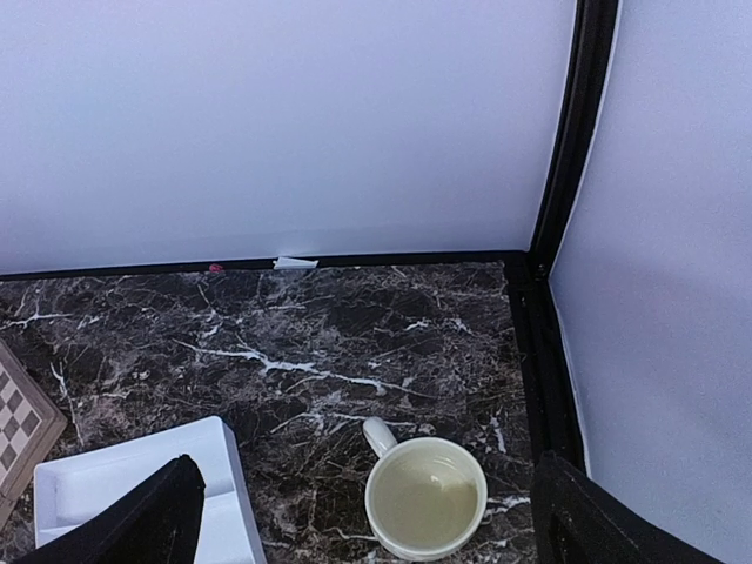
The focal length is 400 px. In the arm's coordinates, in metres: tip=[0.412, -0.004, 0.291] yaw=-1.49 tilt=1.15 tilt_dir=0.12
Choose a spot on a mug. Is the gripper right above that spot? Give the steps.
Mug: at (425, 499)
Going straight down, the gripper lands at: (392, 539)
Offset right in the picture: about 0.026 m
Offset up in the picture: about 0.031 m
Picture right, in the arm's axes = (cos(yaw), sin(yaw)) = (cos(-1.49), sin(-1.49)) = (0.081, -0.997)
Picture up, in the arm's axes = (-sin(yaw), cos(yaw)) = (0.997, 0.081)
Move = offset right * picture right + offset up * picture up = 0.026 * (0.081, -0.997) + 0.031 * (0.997, 0.081) = (0.033, -0.023) m
New position = tip + move = (0.412, -0.004) + (0.033, -0.023) = (0.445, -0.027) m
Length of the move = sqrt(0.033^2 + (-0.023)^2) = 0.040 m
Lined up (within 0.02 m)? 0.040 >= 0.02, so no
